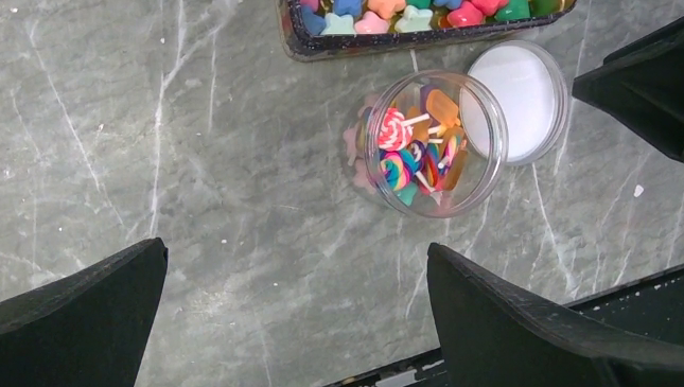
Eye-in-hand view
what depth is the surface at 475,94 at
11.0 in
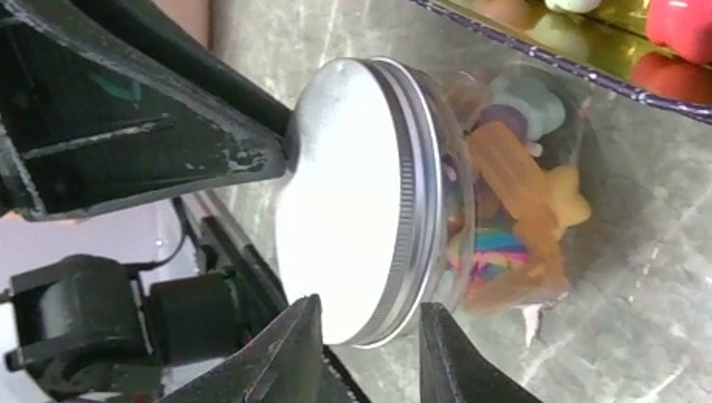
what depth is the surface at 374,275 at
6.6 in
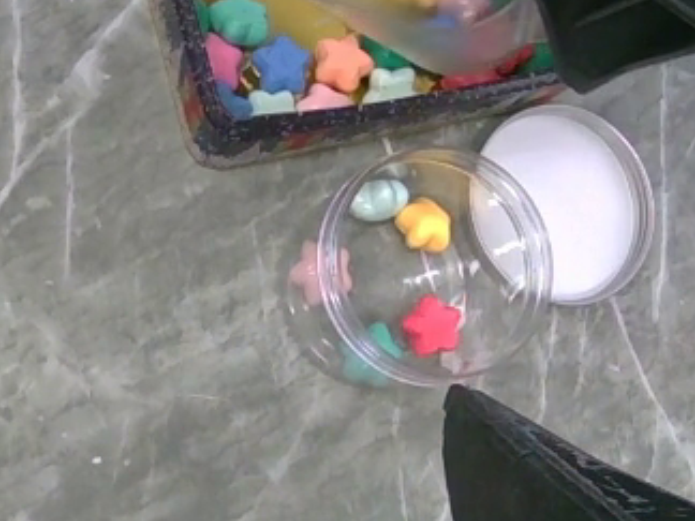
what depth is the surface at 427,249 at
15.1 in
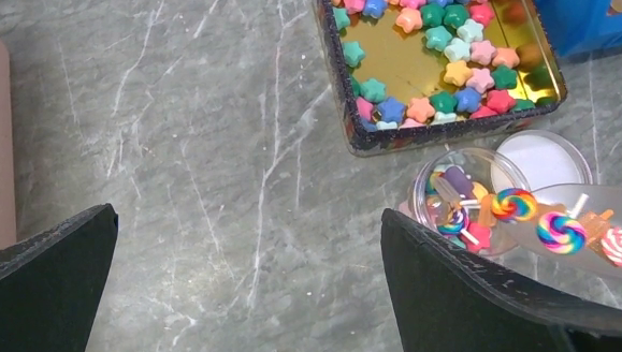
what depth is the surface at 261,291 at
14.5 in
